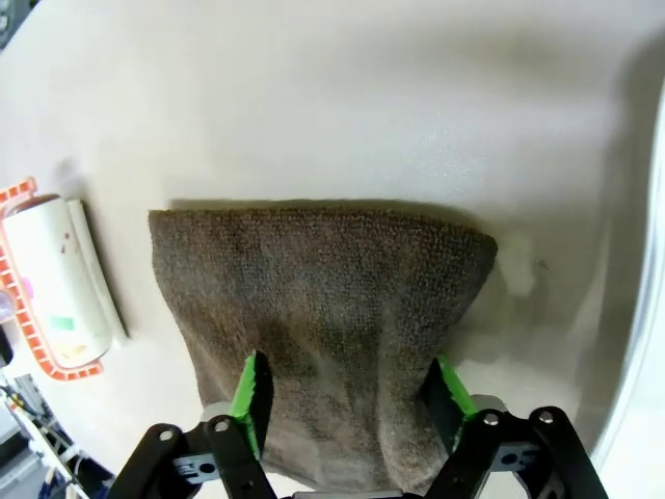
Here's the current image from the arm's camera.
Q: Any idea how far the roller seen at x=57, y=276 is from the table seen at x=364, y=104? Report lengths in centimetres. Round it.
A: roughly 19cm
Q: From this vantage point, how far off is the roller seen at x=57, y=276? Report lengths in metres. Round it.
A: The camera is 0.18m from the roller seen at x=57, y=276.
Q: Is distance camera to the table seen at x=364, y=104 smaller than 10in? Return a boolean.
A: True
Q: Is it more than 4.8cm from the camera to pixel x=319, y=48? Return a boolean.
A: True
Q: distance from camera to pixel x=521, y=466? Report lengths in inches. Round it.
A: Estimated at 4in.
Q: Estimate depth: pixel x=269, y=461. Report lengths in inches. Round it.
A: Maybe 8in.
